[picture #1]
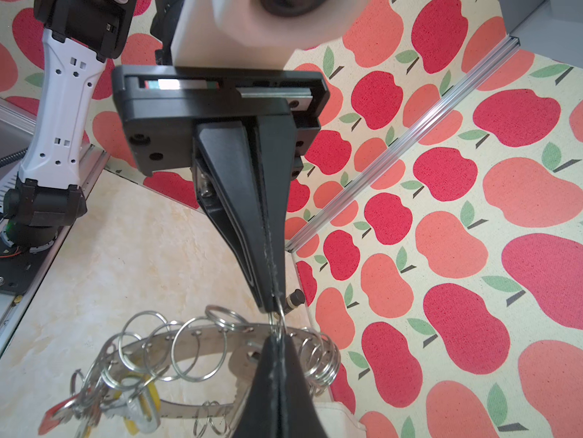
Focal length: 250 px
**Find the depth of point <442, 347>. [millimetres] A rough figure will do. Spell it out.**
Six hundred twenty-one millimetres

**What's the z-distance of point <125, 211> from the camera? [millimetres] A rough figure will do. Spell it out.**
Five hundred eighty-four millimetres

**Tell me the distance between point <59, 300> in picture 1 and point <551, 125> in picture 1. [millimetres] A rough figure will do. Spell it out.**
One thousand ninety-nine millimetres

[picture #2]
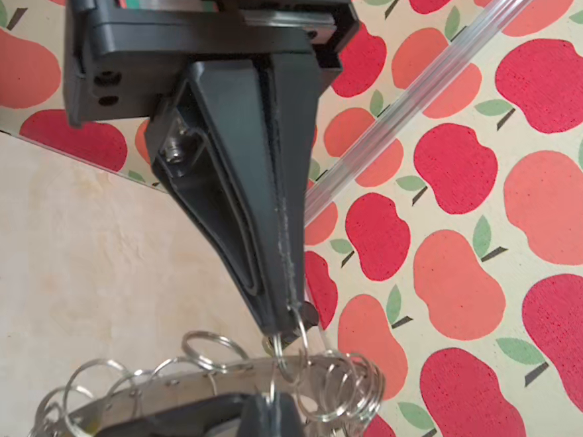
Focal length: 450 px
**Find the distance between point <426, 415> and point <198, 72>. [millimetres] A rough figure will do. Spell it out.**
Seven hundred eighty-nine millimetres

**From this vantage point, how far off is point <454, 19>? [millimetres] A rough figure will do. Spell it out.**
Eight hundred forty-three millimetres

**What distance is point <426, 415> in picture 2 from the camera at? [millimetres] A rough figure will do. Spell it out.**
Seven hundred ninety-two millimetres

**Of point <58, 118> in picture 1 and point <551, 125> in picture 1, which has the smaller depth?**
Point <58, 118> in picture 1

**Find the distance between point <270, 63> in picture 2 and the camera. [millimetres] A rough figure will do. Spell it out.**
One hundred thirty-six millimetres

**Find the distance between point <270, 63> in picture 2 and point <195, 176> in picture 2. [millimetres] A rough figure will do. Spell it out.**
Fifty-one millimetres

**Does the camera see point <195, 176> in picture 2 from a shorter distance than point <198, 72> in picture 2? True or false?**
False

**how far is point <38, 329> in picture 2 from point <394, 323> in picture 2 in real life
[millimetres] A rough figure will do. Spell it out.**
Six hundred one millimetres

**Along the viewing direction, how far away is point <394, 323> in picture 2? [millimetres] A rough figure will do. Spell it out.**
Eight hundred seventy-two millimetres

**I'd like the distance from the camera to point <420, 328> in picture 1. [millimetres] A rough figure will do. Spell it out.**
Six hundred sixty-four millimetres

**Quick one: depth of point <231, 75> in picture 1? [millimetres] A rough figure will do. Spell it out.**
One hundred eight millimetres

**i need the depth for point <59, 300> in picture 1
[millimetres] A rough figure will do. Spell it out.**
Three hundred ninety-five millimetres

